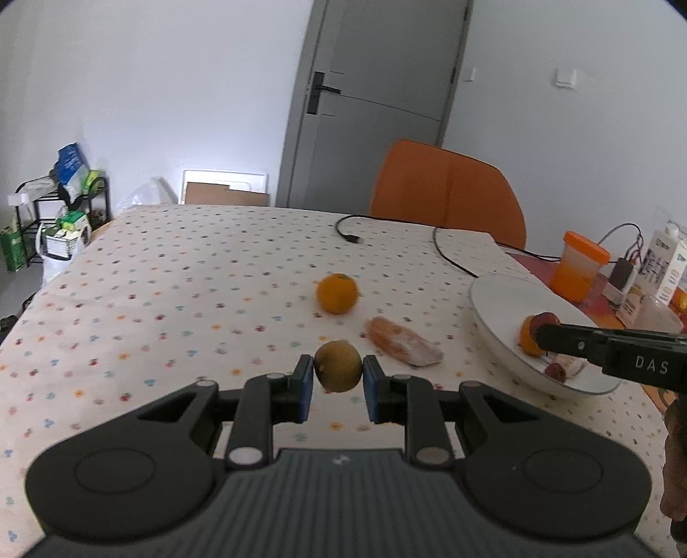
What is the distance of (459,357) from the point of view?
0.893ft

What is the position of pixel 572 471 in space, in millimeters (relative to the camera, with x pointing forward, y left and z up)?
(44, -47, -38)

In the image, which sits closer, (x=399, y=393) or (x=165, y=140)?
(x=399, y=393)

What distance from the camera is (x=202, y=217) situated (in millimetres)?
442

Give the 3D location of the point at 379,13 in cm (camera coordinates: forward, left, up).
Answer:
(121.7, -20.4, 144.8)

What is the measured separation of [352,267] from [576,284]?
1.365 ft

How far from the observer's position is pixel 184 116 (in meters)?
1.338

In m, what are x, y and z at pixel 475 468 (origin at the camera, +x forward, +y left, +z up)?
(0.053, -0.027, -0.036)

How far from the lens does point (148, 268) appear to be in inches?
11.77

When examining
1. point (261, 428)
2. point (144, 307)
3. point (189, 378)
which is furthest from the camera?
point (144, 307)

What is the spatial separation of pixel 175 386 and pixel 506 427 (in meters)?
0.198

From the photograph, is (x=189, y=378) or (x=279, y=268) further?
(x=279, y=268)

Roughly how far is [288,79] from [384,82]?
50.4cm

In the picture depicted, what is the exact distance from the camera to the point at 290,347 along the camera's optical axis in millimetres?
248

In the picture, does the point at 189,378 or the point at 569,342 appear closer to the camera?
the point at 569,342

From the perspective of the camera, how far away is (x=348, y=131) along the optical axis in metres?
1.563

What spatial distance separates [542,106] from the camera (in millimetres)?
943

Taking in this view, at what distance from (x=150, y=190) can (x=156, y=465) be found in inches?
63.64

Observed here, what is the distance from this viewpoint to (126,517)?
0.034 metres

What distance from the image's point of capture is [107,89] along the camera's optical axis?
3.655 ft

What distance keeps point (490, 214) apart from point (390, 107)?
106.6cm

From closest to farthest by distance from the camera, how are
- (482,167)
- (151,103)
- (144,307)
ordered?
(144,307) < (482,167) < (151,103)

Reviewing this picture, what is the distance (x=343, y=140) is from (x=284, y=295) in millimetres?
1500
